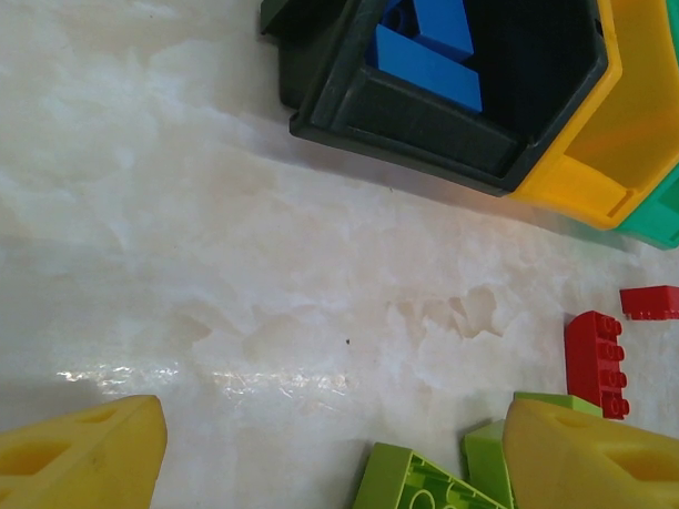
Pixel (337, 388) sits 16 centimeters from the camera.
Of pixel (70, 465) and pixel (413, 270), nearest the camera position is pixel (70, 465).
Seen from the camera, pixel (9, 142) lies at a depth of 11 centimeters.
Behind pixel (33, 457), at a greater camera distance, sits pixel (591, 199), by 18 centimeters.
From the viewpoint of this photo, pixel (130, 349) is 12 centimeters away.
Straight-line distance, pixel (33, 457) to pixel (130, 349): 5 centimeters.
